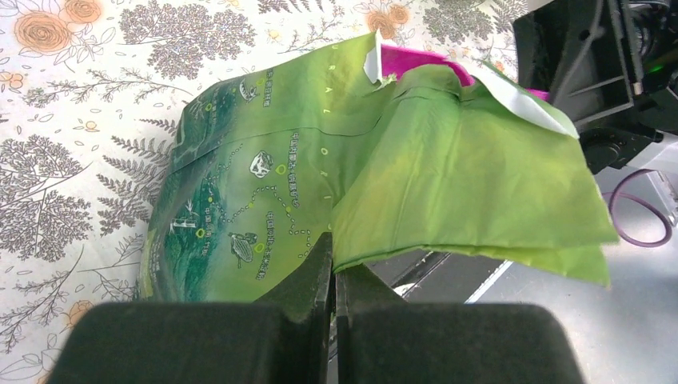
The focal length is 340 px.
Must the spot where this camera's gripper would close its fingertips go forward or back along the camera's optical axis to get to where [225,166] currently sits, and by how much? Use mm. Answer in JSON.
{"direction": "forward", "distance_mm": 24}

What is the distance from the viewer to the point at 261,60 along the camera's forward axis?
1.252 ft

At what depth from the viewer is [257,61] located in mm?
380

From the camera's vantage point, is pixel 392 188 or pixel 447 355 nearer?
pixel 447 355

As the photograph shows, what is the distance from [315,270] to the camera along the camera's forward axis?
3.87 inches

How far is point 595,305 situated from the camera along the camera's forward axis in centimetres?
51.0

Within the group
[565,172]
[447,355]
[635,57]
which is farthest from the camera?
[635,57]

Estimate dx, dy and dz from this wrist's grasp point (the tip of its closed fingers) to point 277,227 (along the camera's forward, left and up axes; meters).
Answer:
(0.013, 0.027, 0.004)

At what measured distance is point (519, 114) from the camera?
114mm

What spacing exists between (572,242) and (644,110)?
0.357 m

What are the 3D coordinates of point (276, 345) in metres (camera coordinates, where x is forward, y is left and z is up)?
(0.034, 0.006, -0.015)

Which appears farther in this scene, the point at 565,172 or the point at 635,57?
the point at 635,57

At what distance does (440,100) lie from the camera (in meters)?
0.126

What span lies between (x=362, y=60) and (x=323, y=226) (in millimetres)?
88

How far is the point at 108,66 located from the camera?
0.319 metres

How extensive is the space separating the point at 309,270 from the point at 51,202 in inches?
11.52

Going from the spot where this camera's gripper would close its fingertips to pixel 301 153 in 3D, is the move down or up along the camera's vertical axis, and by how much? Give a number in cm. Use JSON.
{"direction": "up", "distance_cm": 3.9}

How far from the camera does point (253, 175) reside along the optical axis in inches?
6.59

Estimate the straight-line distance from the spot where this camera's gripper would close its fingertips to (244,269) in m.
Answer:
0.050

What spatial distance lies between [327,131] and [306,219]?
1.68 inches

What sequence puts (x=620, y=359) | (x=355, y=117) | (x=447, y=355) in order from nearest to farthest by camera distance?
(x=447, y=355) < (x=355, y=117) < (x=620, y=359)

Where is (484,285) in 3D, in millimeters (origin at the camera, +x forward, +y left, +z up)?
(434, -183, -113)

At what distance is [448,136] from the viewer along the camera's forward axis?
0.118 metres

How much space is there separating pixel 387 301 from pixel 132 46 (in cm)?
37.2

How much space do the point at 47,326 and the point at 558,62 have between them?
46.8 cm

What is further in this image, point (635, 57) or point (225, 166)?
point (635, 57)

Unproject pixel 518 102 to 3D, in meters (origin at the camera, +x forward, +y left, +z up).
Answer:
(0.114, -0.059, 0.031)
